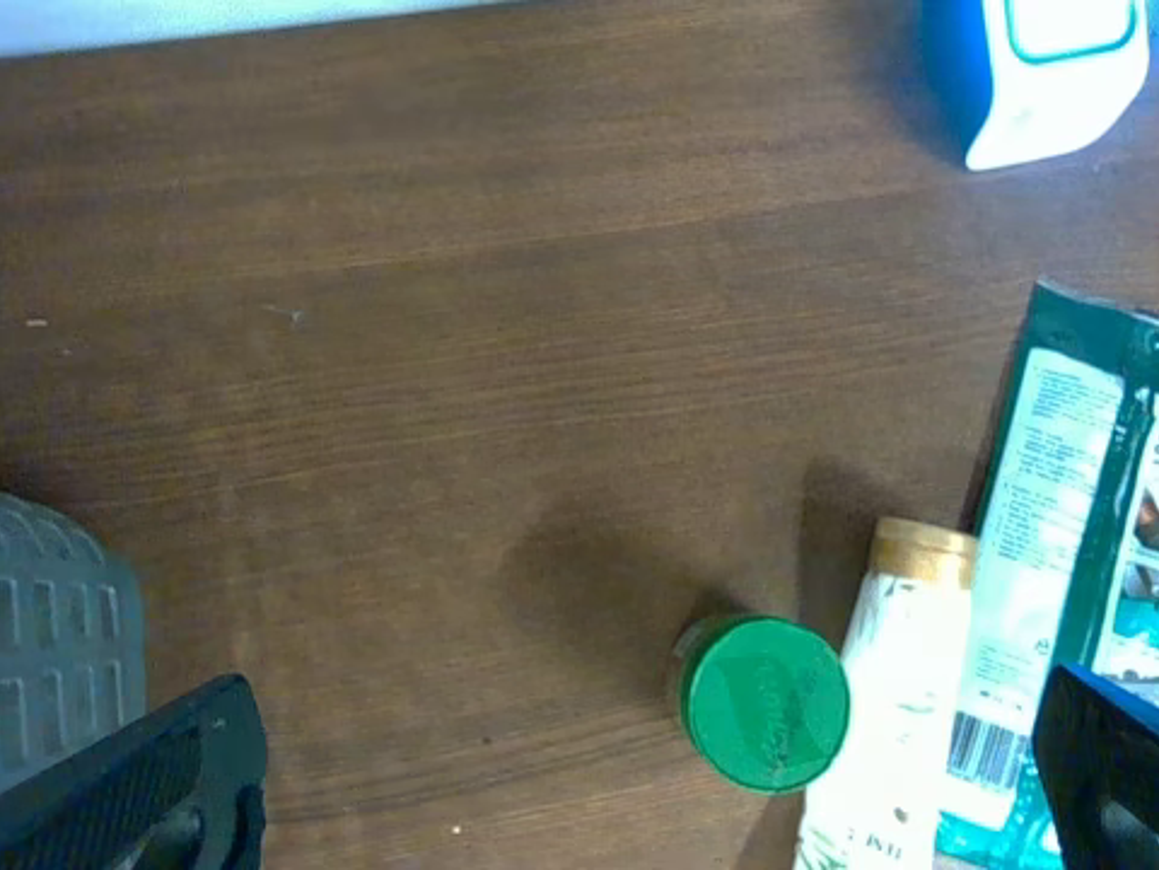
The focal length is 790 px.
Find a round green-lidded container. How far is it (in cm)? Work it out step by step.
Location: (761, 689)
Opposite edges: (674, 704), (848, 704)
Size in the image = 848 - 674 = 174 px
Actual size: about 6.9 cm
Distance from the camera = focal length * actual size / size in the image = 790 * 6.9 / 174 = 31.3 cm
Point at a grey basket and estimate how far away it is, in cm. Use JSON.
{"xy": [10, 605], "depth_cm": 25.8}
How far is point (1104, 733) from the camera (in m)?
0.082
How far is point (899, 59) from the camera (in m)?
0.464
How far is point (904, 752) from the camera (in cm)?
35.9
